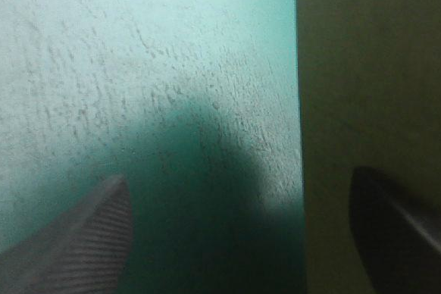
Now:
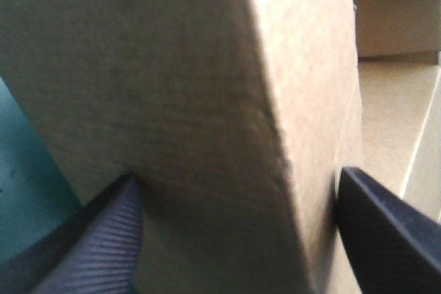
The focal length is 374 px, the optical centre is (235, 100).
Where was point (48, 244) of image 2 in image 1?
on the gripper
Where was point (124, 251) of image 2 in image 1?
on the gripper
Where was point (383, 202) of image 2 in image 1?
on the gripper
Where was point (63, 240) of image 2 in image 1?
on the gripper
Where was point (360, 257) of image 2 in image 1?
on the gripper
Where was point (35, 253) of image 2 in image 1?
on the gripper
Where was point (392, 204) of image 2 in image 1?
on the gripper
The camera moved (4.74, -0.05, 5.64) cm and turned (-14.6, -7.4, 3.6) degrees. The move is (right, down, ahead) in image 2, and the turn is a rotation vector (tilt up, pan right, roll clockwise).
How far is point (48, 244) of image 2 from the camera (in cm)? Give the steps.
Match in image 1: it moves with the camera, so can't triangulate
Depth: about 7.9 cm
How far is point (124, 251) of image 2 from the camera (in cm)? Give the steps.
Match in image 1: it moves with the camera, so can't triangulate
Depth: about 10.1 cm
